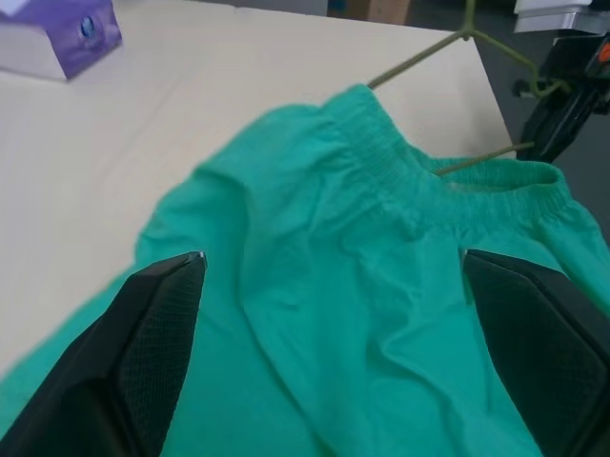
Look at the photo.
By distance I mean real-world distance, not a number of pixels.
Q: distance from point <272, 316> to point <559, 355>? A rough figure will do.
A: 6 inches
Q: Judging by depth only, is the shorts at pixel <380, 313> nearer to the viewer than point <569, 232>? Write 1 for yes and 0 for no.
A: 1
Q: Tell me: point <559, 355> or point <516, 220>, which is nearer the camera?
A: The nearer one is point <559, 355>.
Q: What's the camera-distance offset of point <472, 78> beyond point <593, 66>? A rough figure will do.
A: By about 9 inches.
Q: depth of point <272, 316>
A rough figure will do.
A: The depth is 8 inches.
